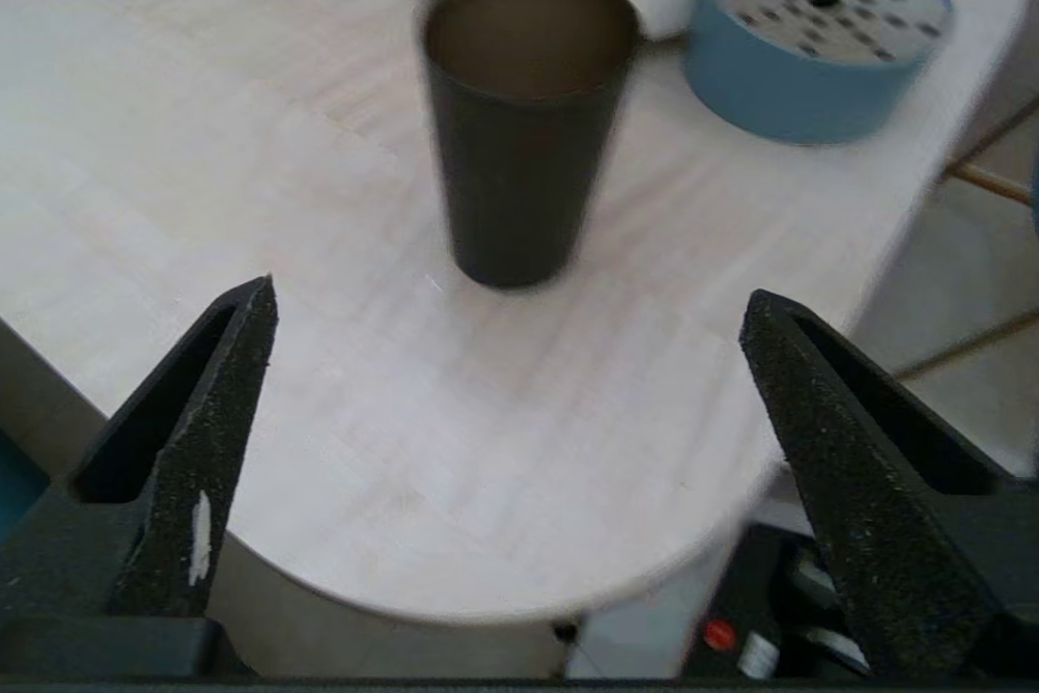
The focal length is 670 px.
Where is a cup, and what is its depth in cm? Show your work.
Position in the image: (528, 37)
Edge pixels: (431, 98), (602, 152)
Size in the image = sqrt((602 - 431)^2 + (152 - 98)^2) = 179 px
True size: about 6.6 cm
Depth = focal length * true size / size in the image = 670 * 6.6 / 179 = 24.7 cm
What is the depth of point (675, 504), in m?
0.265
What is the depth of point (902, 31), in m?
0.337
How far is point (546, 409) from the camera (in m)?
0.289
